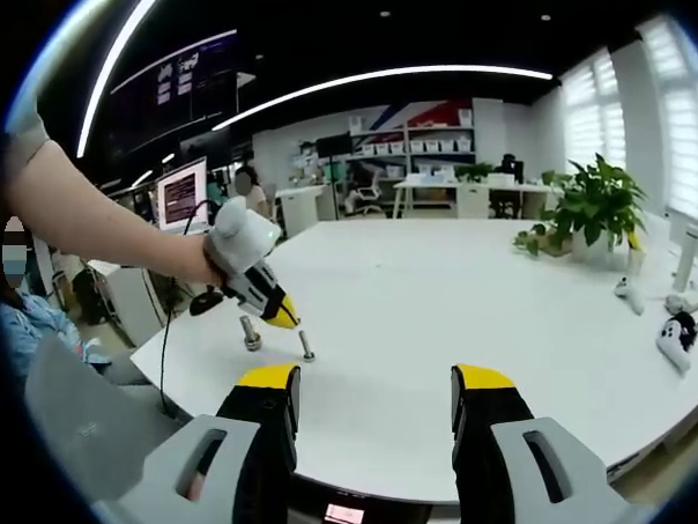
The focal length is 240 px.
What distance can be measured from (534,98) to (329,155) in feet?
15.311

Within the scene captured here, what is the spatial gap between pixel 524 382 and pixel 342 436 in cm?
26.9

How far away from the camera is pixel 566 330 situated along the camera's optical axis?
317mm

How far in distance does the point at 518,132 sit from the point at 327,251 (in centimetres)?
546.5

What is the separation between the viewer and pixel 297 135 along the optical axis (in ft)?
17.939

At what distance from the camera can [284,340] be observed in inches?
17.68

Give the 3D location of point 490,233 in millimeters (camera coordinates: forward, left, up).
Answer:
(892, -589, 121)

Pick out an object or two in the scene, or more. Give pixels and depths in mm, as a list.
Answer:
- round white worktop (440, 297): 520 mm

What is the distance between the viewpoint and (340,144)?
386.7 cm

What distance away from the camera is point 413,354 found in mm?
373

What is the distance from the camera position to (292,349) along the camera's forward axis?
424 mm

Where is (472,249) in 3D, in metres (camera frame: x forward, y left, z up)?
(0.760, -0.421, 0.043)

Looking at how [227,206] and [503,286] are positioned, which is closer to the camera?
[227,206]

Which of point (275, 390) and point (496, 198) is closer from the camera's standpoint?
point (275, 390)

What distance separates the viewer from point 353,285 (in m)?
0.633

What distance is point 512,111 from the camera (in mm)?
3683

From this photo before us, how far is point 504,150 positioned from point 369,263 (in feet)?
17.087

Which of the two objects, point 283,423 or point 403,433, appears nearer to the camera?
point 283,423
